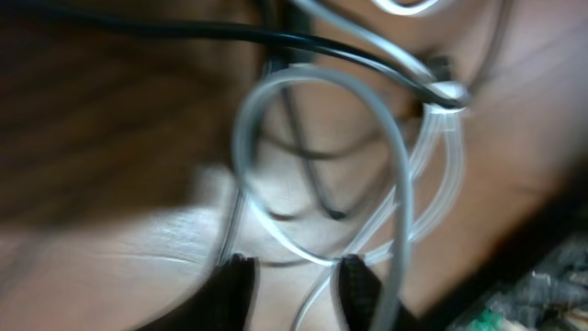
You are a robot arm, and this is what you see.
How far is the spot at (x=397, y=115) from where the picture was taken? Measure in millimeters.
It's roughly 140 millimeters from the lens.
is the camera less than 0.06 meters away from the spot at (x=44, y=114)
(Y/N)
N
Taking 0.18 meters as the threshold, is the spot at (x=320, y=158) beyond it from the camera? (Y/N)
N
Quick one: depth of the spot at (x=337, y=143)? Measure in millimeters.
Somewhere near 131 millimeters.
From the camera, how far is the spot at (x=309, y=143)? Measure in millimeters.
The camera is 125 millimeters from the spot at (x=309, y=143).
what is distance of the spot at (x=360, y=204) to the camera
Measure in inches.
Roughly 5.9 inches.
